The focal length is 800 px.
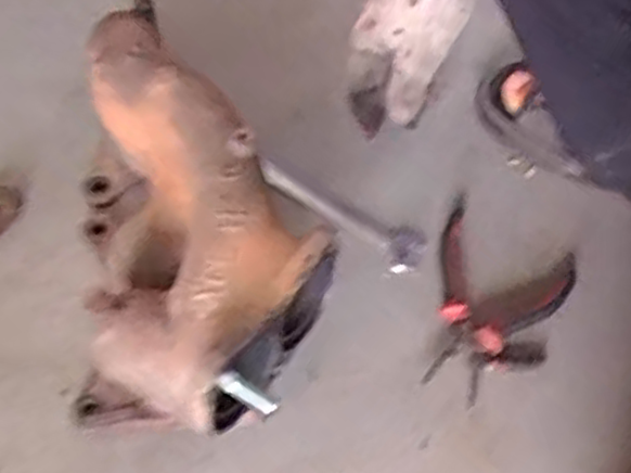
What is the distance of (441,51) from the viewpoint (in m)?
0.58

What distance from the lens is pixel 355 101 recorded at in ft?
2.04

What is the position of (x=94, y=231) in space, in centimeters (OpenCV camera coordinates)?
(-16.8, -0.3, 61.5)

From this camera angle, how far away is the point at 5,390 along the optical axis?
54.6cm

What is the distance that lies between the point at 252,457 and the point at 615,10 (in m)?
0.34

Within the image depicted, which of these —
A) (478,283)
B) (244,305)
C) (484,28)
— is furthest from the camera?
(484,28)

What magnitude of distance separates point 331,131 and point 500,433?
280mm

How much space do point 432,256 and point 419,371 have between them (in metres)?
0.10

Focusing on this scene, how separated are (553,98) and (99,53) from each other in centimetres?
30.7

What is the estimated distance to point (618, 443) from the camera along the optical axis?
0.55 metres

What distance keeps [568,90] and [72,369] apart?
0.38 metres

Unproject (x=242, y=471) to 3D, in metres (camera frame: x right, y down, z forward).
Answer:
(-0.048, 0.154, 0.521)

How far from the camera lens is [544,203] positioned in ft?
2.18

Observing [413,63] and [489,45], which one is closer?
[413,63]

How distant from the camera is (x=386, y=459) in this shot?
1.747 ft

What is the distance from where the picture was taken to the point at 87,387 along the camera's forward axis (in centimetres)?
55.2

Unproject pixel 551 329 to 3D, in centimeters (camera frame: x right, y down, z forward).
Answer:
(17.5, 6.9, 59.2)

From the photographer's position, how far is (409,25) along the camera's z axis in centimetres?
57.3

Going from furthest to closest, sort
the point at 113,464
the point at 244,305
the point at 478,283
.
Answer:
the point at 478,283, the point at 113,464, the point at 244,305

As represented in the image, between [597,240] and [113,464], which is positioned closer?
[113,464]

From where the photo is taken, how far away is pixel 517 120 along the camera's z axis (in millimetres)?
671

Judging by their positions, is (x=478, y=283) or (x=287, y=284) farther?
(x=478, y=283)

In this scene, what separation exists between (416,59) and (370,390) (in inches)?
9.34
